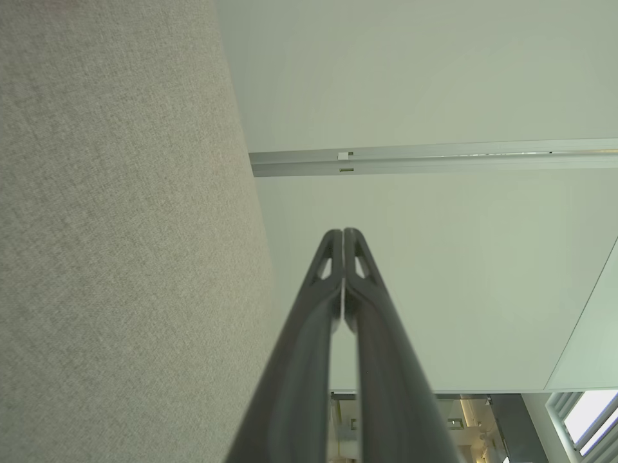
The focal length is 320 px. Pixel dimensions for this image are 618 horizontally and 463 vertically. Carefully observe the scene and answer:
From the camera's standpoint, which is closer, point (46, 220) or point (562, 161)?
point (46, 220)

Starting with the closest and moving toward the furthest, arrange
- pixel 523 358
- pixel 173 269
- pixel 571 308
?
1. pixel 173 269
2. pixel 571 308
3. pixel 523 358

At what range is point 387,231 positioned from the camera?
860 mm

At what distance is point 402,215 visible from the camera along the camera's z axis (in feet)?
2.702

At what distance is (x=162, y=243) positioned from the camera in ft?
0.769

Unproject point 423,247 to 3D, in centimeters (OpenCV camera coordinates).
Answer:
(32.8, 4.6, 87.4)

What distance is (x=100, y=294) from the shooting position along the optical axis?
0.183 metres

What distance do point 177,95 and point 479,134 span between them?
2.170ft

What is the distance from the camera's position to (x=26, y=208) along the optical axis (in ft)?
0.473

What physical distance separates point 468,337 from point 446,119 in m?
0.742

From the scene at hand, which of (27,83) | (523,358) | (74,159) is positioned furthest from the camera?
(523,358)

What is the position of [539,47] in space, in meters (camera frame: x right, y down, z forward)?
(0.459, -0.369, 0.563)

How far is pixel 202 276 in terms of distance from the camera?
0.289 m

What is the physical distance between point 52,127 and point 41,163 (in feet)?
0.062

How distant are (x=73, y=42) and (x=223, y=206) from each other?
0.189 metres

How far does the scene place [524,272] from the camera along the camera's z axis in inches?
34.02

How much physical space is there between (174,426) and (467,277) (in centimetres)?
86.9

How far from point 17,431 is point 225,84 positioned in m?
0.339

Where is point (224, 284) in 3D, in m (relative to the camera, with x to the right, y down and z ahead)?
(-0.086, 0.054, 0.333)

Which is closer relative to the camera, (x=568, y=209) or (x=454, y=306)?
(x=568, y=209)

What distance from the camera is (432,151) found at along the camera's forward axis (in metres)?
0.713

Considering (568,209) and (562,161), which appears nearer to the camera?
(562,161)

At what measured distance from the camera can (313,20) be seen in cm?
59.3
